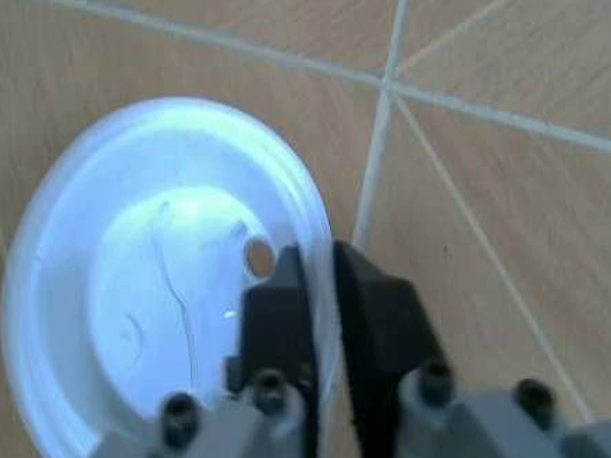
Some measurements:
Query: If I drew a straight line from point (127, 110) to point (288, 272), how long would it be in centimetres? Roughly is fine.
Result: The 3D distance between point (127, 110) and point (288, 272) comes to 8 cm.
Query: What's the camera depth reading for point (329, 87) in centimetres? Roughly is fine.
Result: The distance between the camera and point (329, 87) comes out to 19 cm.
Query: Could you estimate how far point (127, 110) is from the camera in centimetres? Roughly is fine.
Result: The distance from the camera to point (127, 110) is 15 cm.
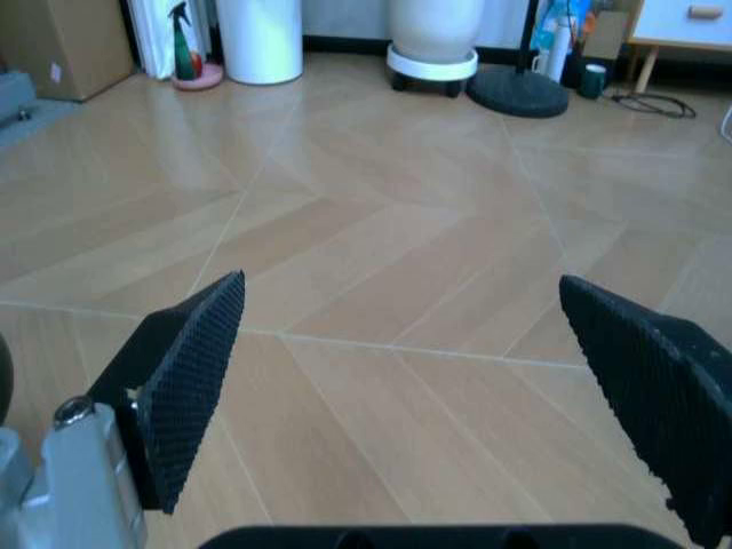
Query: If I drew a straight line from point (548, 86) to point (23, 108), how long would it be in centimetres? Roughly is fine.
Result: The 3D distance between point (548, 86) and point (23, 108) comes to 199 cm.
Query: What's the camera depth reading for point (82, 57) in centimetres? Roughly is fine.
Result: The distance between the camera and point (82, 57) comes out to 139 cm.
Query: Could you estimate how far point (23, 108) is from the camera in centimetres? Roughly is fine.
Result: The distance from the camera to point (23, 108) is 129 cm.
